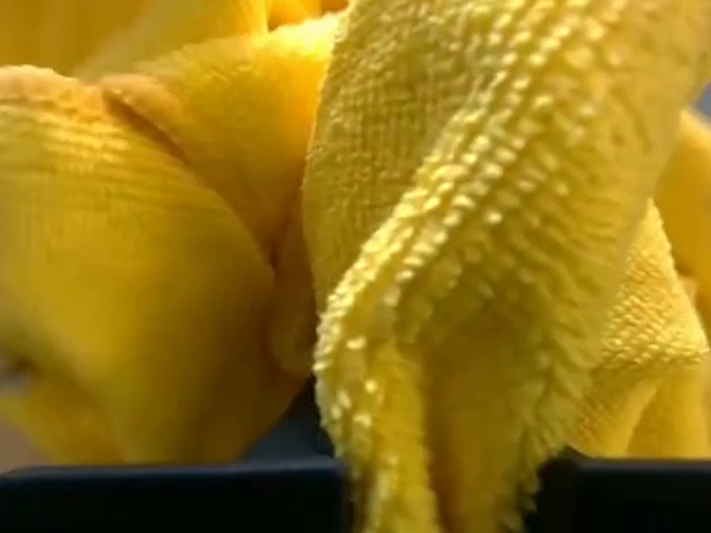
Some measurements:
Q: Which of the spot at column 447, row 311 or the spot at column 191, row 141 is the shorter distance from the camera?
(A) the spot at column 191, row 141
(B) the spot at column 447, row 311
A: B
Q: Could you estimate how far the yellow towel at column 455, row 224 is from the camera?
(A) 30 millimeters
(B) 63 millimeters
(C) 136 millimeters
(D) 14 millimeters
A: B
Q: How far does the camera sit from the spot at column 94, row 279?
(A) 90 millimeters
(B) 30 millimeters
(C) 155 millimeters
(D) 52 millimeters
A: A
